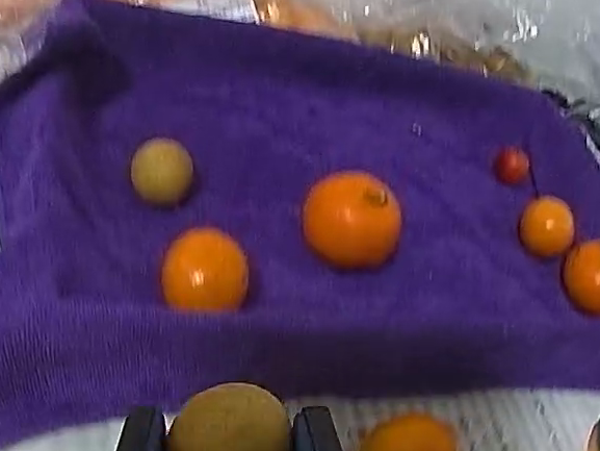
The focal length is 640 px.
[request] What's the actual width across the orange located at 349,219, in cm?
[reply] 4.1 centimeters
[request] Need the farther of the purple towel and the orange located at 349,219 from the camera.
[reply] the orange
